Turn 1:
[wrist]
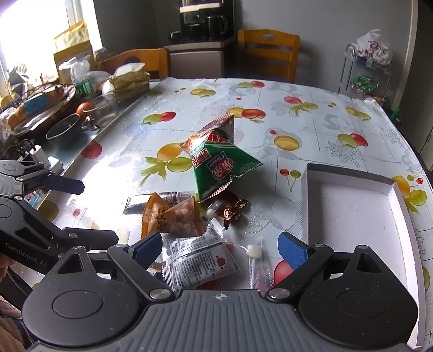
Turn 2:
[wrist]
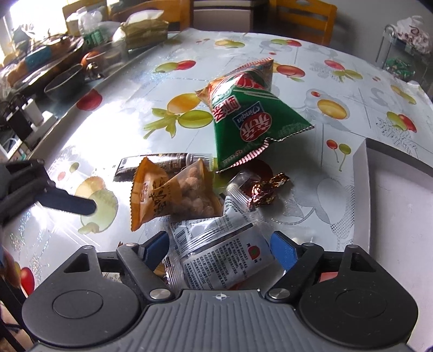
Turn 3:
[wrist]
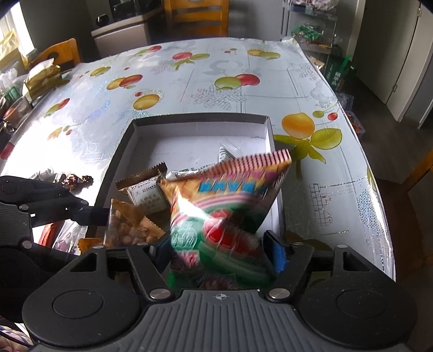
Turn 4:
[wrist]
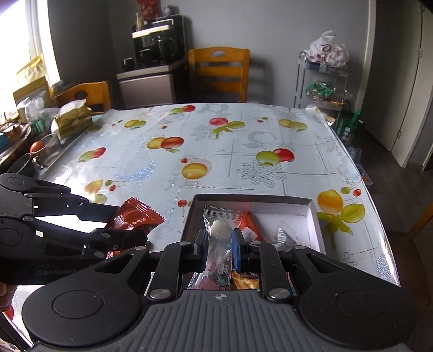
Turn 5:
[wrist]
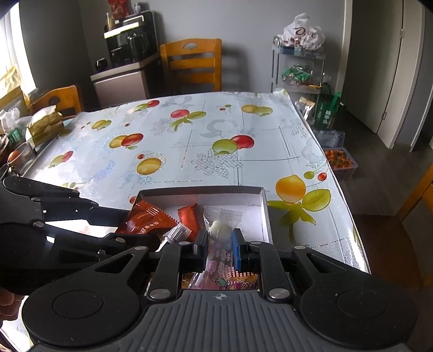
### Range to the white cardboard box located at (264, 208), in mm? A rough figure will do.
275

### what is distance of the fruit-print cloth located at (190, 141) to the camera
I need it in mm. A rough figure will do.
452

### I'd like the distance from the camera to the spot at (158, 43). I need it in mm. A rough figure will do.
1131

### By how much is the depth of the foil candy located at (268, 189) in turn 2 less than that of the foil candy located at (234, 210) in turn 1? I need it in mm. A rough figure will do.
94

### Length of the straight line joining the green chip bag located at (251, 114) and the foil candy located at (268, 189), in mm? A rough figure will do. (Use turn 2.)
79

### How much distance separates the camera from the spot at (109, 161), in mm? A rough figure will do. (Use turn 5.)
429

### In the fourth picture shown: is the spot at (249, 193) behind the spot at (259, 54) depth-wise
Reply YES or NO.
NO

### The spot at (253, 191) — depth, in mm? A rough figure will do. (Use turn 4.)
374

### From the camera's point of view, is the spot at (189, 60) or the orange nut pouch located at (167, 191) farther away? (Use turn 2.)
spot at (189, 60)

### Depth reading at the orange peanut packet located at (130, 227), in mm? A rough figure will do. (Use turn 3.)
160

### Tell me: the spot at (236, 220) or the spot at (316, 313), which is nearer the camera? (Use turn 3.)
spot at (316, 313)

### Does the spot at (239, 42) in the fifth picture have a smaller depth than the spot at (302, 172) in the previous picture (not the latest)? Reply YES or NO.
NO

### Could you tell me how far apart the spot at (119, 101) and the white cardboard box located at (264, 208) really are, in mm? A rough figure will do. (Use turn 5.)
1290

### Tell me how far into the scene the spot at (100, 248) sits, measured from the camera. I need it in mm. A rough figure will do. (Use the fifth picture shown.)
113

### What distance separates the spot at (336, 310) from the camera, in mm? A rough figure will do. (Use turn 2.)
42

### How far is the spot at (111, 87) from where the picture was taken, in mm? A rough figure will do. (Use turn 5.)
1067

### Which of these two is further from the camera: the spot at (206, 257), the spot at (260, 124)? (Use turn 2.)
spot at (260, 124)

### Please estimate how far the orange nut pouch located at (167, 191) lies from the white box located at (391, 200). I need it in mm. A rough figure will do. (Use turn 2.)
260

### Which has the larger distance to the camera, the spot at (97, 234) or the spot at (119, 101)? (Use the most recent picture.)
spot at (119, 101)

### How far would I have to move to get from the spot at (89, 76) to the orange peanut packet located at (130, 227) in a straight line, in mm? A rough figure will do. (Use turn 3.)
618

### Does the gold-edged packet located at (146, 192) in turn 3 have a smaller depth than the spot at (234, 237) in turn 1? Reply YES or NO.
YES

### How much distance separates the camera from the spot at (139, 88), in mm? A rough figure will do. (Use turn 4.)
1139

